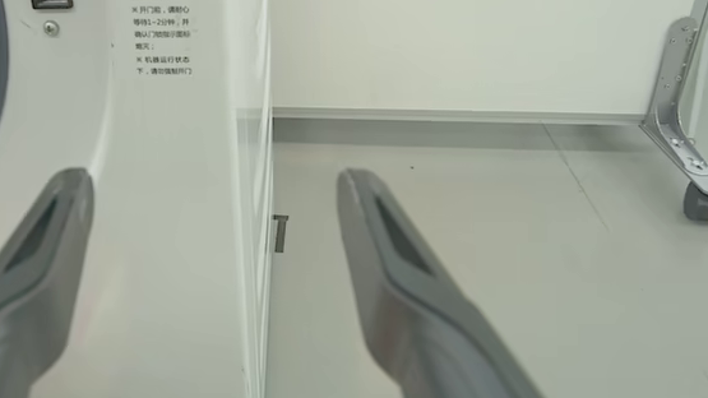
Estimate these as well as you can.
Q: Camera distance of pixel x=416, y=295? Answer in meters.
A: 0.09 m
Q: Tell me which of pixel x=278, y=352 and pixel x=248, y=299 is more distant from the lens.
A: Pixel x=278, y=352
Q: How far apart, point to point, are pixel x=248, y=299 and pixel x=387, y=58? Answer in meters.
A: 0.63 m
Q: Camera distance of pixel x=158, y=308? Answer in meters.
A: 0.39 m
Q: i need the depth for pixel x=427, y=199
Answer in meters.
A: 0.98 m
